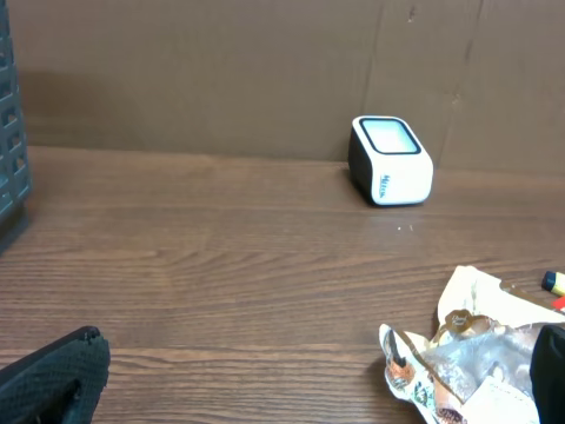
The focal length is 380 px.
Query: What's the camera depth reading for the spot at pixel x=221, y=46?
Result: 549 millimeters
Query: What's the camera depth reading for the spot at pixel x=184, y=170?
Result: 560 millimeters
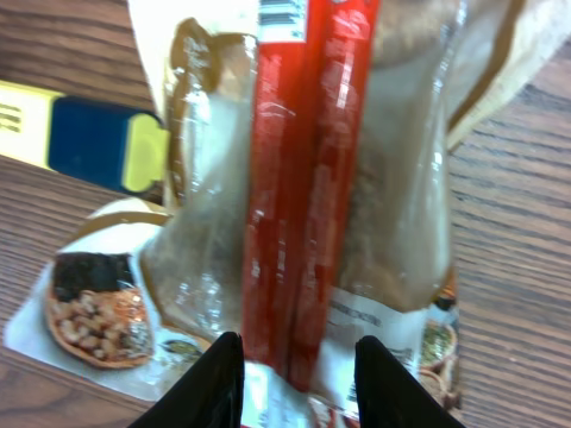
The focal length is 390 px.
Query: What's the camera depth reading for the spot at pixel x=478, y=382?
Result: 130 millimeters
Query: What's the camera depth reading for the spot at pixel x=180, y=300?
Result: 114 millimeters
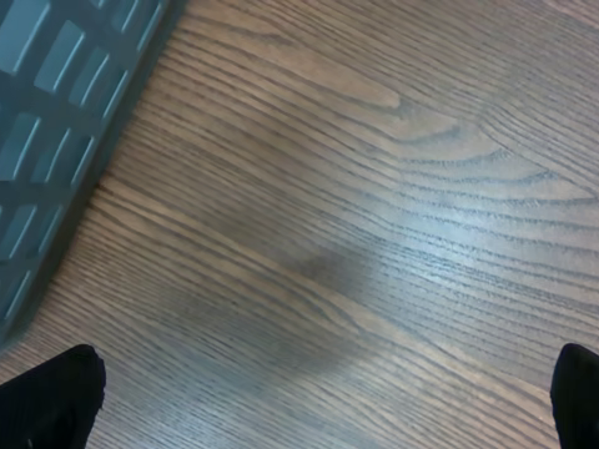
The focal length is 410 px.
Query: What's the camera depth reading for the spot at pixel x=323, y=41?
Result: 241 millimeters
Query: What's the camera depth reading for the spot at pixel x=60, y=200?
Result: 199 millimeters
